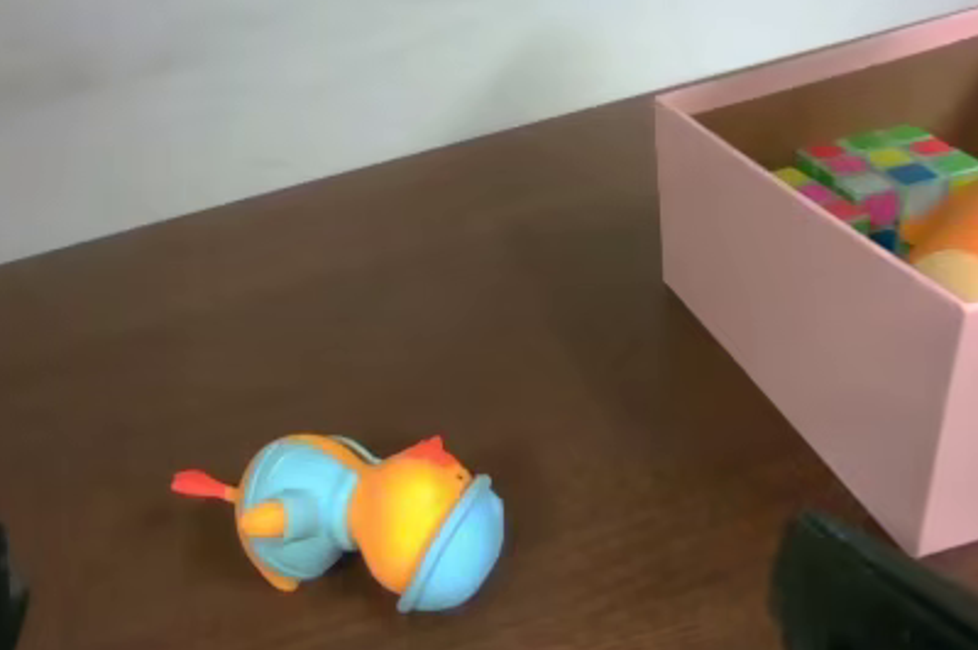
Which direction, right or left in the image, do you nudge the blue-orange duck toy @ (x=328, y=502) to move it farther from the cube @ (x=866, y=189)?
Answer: left
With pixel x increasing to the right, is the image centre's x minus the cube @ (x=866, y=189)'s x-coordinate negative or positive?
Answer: negative
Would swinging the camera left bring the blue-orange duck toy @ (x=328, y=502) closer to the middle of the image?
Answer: yes
